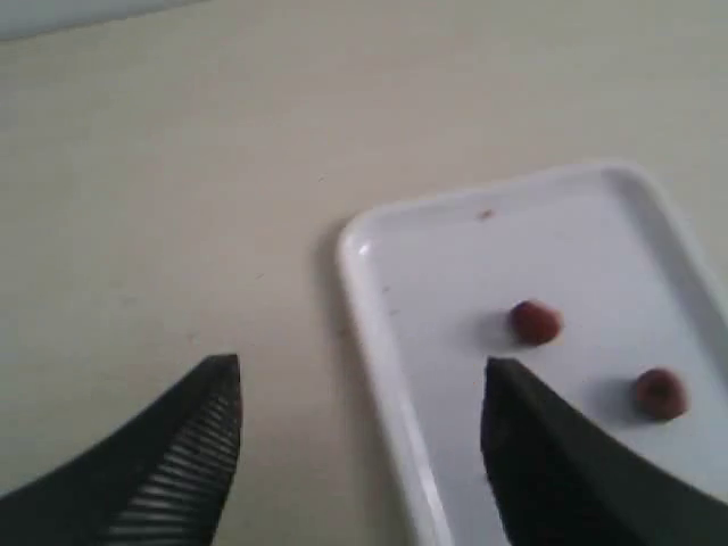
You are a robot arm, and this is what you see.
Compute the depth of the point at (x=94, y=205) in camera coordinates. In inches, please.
Its depth is about 14.7 inches.

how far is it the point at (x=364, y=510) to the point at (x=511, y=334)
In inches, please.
That's roughly 4.9 inches.

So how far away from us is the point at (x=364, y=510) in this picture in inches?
Looks like 11.5 inches.

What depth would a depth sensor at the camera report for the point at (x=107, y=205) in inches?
14.7 inches.

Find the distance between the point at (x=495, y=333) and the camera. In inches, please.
Approximately 12.6 inches.

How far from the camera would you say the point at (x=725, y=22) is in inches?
Depth: 16.7 inches.

